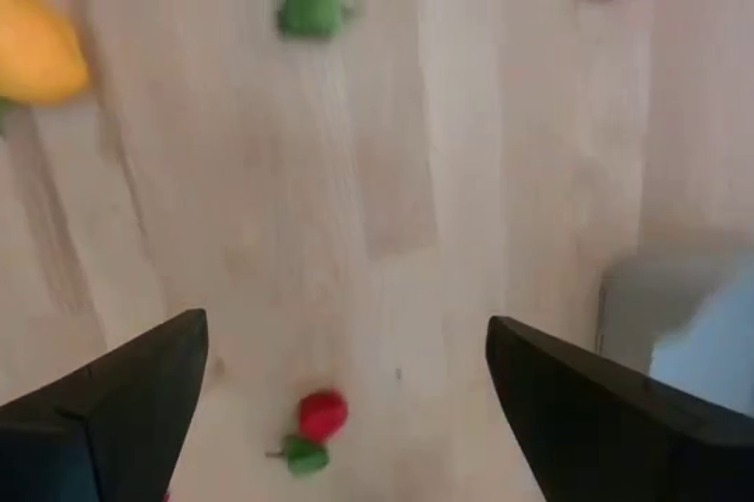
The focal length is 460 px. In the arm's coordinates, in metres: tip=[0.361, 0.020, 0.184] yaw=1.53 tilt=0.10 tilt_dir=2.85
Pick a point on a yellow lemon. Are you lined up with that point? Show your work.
Yellow lemon: at (3, 41)
Where the gripper would land: (320, 206)
Offset right in the image ≈ -0.151 m
Offset up in the image ≈ 0.087 m
Image right, in the arm's axes = (cos(yaw), sin(yaw)) = (cos(1.53), sin(1.53)) = (0.041, 0.999)
Image up, in the arm's axes = (-sin(yaw), cos(yaw)) = (-0.999, 0.041)
Move = offset right × image right + offset up × image up = -0.151 × (0.041, 0.999) + 0.087 × (-0.999, 0.041) = (-0.093, -0.147) m
Target = tip + move = (0.361, 0.020) + (-0.093, -0.147) = (0.268, -0.127) m
Length of the move = √((-0.093)² + (-0.147)²) = 0.174 m
Lined up (within 0.02 m)? 0.174 ≥ 0.02, so no
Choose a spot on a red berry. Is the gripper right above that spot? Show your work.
Red berry: at (323, 405)
Where the gripper would land: (320, 206)
Offset right in the image ≈ 0.004 m
Offset up in the image ≈ -0.140 m
Image right, in the arm's axes = (cos(yaw), sin(yaw)) = (cos(1.53), sin(1.53)) = (0.041, 0.999)
Image up, in the arm's axes = (-sin(yaw), cos(yaw)) = (-0.999, 0.041)
Move = offset right × image right + offset up × image up = 0.004 × (0.041, 0.999) + (-0.140) × (-0.999, 0.041) = (0.140, -0.002) m
Target = tip + move = (0.361, 0.020) + (0.140, -0.002) = (0.501, 0.018) m
Length of the move = √(0.140² + (-0.002)²) = 0.140 m
Lined up (within 0.02 m)? 0.140 ≥ 0.02, so no
